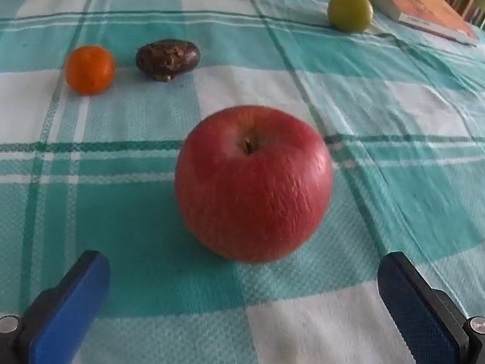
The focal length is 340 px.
### Which arrow key, left or right, moves a cursor on this image from the apple at (253, 183) toward the book at (425, 10)?
right

### Sorting objects by depth in ascending order, with depth measured from the camera, which comes last, the apple at (253, 183) or the book at (425, 10)?
the book

### Which of the two gets the larger horizontal pixel coordinate, the apple at (253, 183) or the book at (425, 10)?
the book

### In top-left-origin pixel coordinates, would checking whether the y of the apple at (253, 183) is below the y of the book at (425, 10) numerically return true?
no

